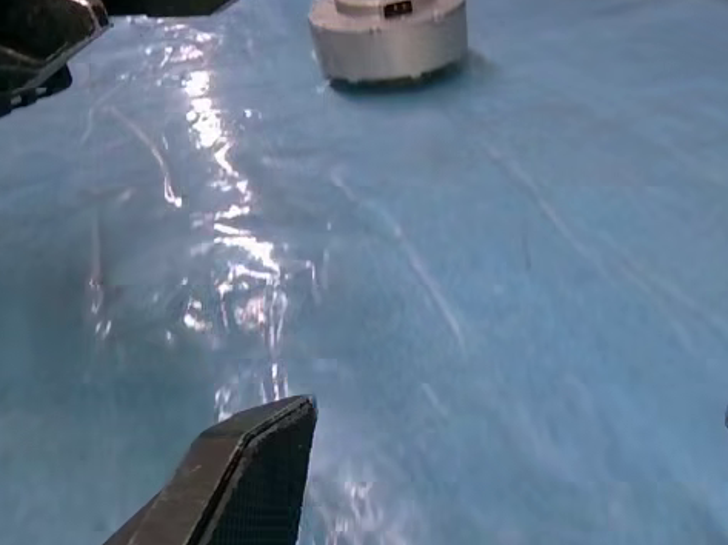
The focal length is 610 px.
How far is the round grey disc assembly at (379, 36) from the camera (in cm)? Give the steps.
Actual span ≈ 8.9 cm
Opposite edges: (313, 36), (467, 36)
Apparent span = 467 - 313 = 154 px
Distance = focal length × actual span / apparent span = 610 × 8.9 / 154 = 35.3 cm
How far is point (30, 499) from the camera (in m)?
0.17
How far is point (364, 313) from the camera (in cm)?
20.7
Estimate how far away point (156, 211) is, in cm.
26.9
